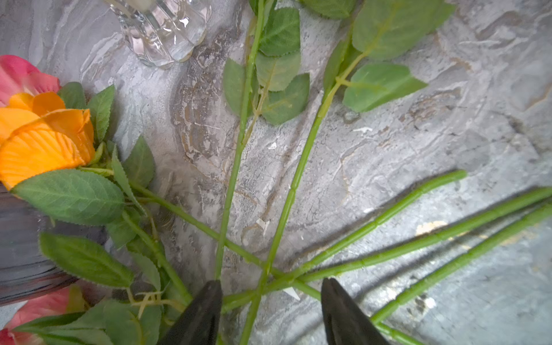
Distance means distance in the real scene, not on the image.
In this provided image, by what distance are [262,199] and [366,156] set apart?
82mm

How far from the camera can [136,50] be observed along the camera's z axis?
0.514 ft

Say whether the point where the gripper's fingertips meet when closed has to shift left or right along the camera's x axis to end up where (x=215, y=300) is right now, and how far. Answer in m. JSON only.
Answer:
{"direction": "left", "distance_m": 0.025}

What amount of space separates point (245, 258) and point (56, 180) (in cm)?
13.4

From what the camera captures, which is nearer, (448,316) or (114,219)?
(448,316)

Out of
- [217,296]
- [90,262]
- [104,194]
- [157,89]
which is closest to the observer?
[217,296]

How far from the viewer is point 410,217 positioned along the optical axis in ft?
0.427

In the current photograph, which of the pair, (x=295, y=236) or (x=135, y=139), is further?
(x=135, y=139)

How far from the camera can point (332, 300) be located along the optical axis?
0.079 m

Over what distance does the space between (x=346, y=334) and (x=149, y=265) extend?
0.137 metres

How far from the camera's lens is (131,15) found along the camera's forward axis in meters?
0.134

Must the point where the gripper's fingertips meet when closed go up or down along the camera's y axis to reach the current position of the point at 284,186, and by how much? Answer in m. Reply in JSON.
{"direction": "up", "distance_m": 0.043}

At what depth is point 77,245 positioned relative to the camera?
12.1cm

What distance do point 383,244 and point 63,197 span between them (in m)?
0.216

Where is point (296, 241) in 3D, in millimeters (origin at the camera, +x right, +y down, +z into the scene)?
(19, 46, 145)

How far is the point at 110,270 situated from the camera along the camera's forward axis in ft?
0.411

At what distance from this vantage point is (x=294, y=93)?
14.3cm

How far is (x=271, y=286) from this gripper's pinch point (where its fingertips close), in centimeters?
5.6

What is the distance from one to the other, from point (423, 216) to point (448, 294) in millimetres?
48

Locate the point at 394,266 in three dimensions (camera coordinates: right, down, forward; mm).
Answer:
(84, 57, 131)

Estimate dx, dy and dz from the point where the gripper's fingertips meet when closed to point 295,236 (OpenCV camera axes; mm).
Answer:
(18, -8, 50)

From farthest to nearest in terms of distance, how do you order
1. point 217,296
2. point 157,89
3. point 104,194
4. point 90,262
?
point 157,89 → point 104,194 → point 90,262 → point 217,296

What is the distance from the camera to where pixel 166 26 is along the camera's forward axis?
0.502 feet

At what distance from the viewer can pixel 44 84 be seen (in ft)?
0.598

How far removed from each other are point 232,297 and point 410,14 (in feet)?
0.682

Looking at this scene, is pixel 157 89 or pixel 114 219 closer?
pixel 114 219

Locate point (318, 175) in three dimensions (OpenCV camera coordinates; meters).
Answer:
(0.035, -0.001, 0.145)
